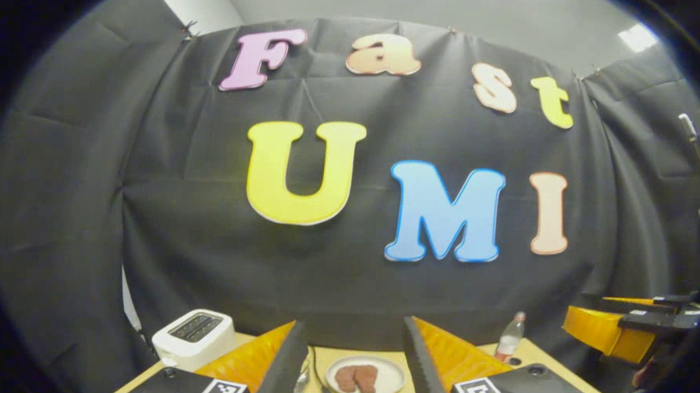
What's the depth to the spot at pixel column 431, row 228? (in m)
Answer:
0.534 meters
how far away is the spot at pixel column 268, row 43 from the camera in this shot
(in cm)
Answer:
61.0 centimeters
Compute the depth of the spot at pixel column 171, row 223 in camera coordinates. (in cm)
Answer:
57.7 centimeters
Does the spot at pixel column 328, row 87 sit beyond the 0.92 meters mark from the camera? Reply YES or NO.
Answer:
NO
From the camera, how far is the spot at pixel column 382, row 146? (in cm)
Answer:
55.4 centimeters
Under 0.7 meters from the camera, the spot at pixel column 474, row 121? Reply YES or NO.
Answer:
YES
